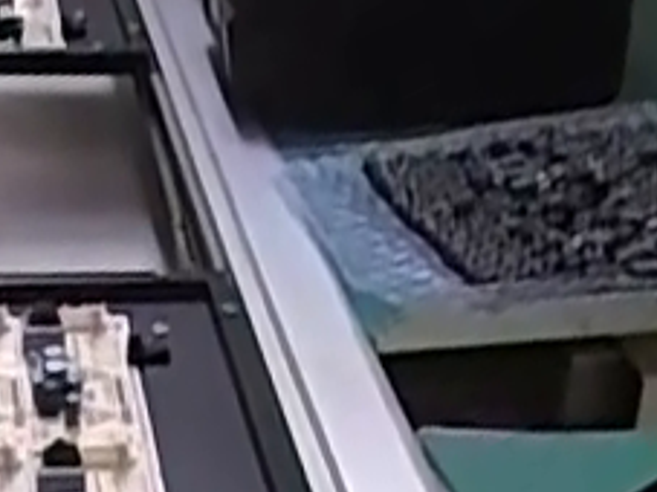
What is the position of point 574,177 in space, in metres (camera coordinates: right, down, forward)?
(0.107, -0.030, 0.758)

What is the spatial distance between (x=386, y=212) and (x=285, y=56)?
0.099m

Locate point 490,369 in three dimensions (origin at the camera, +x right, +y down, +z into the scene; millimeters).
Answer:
(70, 53, 742)

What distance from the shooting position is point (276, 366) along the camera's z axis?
64.4cm

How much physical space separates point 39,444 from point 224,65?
9.78 inches

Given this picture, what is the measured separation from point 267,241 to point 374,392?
0.119m

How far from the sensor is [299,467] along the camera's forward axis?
0.584 meters

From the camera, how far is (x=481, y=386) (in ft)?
2.456

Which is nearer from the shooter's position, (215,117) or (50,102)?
(215,117)

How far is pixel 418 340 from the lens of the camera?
676mm

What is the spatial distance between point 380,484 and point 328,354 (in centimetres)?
8.7

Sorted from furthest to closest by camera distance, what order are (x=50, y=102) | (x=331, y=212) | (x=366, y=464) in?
1. (x=50, y=102)
2. (x=331, y=212)
3. (x=366, y=464)

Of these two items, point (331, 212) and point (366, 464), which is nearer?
point (366, 464)

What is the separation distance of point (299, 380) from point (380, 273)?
90 millimetres

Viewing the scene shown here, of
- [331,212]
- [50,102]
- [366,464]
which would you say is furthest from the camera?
[50,102]

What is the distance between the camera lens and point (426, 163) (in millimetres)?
770

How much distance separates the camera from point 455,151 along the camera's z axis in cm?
77.9

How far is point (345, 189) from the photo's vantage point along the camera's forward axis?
0.754 m

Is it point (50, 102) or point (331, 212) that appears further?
point (50, 102)

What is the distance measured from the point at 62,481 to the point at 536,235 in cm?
24.8

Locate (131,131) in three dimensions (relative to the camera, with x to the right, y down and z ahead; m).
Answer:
(-0.117, -0.068, 1.008)

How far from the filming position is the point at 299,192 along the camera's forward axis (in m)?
0.749

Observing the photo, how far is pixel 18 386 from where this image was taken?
62.3 cm
